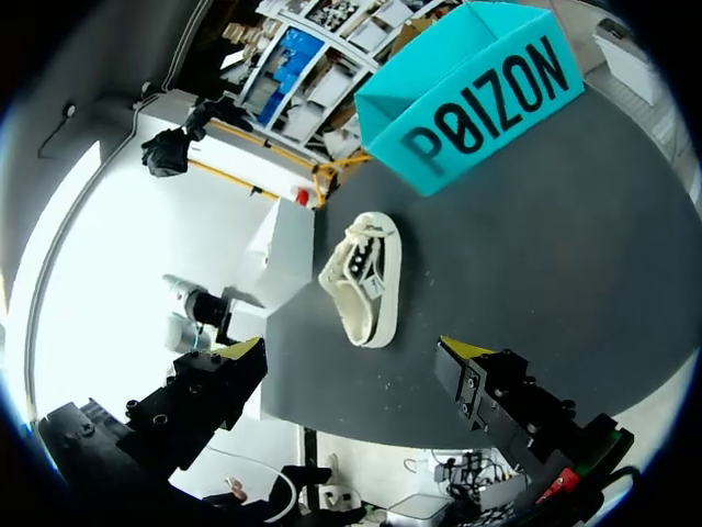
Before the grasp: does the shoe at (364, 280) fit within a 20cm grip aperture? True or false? true
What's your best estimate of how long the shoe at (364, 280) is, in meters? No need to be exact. 0.24m
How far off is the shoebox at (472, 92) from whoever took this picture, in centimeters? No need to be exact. 22cm
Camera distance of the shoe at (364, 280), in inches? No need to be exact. 14in
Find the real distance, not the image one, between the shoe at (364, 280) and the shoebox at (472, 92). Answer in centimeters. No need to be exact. 32cm
